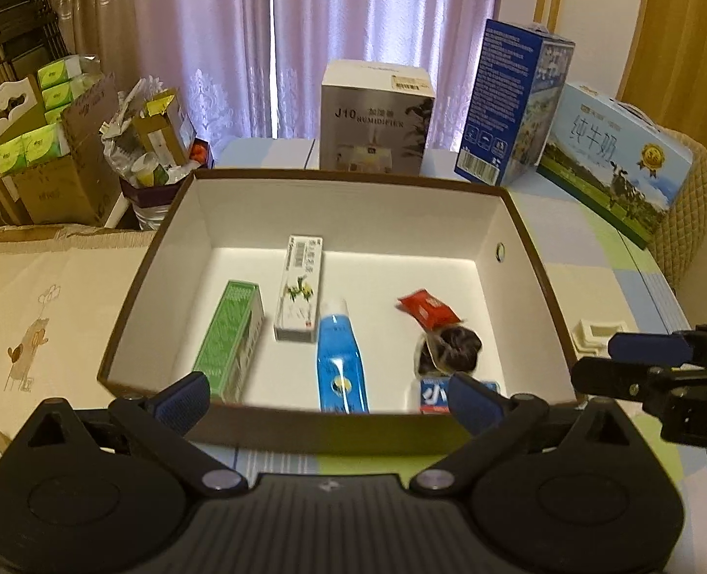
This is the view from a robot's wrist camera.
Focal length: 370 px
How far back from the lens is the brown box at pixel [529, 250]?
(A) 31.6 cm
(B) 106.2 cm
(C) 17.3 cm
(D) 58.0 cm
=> A
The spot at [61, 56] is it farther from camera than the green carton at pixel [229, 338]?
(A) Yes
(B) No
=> A
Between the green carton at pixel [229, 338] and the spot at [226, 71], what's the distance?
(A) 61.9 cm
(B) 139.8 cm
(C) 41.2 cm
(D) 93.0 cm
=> B
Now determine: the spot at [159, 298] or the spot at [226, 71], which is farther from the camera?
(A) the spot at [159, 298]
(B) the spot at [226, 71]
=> B
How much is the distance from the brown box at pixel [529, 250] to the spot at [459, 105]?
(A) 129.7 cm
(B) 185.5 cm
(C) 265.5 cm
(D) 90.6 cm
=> A
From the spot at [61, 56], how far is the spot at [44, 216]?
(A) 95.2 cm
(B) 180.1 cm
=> A
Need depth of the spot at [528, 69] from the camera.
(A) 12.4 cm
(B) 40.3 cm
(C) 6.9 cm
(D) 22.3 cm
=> B
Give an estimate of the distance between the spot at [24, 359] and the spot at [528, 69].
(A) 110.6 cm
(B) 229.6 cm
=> A
